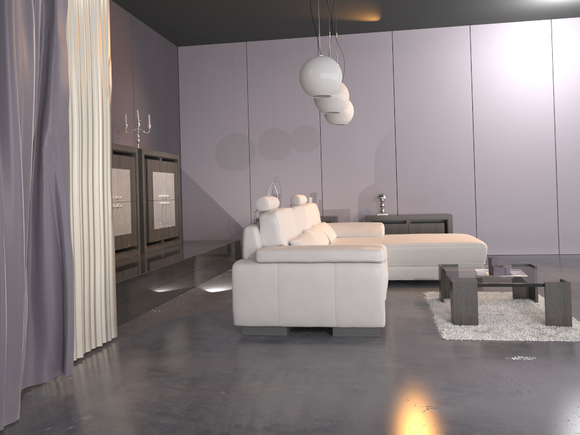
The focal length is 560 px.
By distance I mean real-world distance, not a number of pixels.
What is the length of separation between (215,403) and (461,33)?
6326 millimetres

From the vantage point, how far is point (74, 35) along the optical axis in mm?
3023

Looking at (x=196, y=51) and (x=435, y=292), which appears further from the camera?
(x=196, y=51)

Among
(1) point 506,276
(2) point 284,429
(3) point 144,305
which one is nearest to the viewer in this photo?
(2) point 284,429

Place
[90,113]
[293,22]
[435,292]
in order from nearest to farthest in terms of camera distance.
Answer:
1. [90,113]
2. [435,292]
3. [293,22]

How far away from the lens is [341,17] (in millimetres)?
6724

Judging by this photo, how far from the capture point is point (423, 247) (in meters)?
5.07

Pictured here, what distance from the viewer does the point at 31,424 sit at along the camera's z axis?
2238 mm

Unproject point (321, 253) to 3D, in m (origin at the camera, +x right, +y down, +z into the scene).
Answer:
(0.19, 0.21, 3.40)

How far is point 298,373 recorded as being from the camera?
2.76 metres

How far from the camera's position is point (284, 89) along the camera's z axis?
25.1ft

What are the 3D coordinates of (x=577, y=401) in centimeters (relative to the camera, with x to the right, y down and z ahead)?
(116, 74, 231)

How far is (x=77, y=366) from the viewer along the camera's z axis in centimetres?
299

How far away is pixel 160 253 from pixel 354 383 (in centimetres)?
355

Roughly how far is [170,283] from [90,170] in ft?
5.90

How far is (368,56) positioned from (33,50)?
5649 mm

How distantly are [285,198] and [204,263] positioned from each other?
7.40ft

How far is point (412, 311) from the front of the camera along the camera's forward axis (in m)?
4.08

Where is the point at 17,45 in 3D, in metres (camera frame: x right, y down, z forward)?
(-1.13, -0.71, 2.30)

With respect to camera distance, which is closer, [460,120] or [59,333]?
[59,333]

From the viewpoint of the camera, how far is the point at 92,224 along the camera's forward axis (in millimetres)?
3233

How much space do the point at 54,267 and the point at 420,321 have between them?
231 cm

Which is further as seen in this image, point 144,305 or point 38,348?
point 144,305
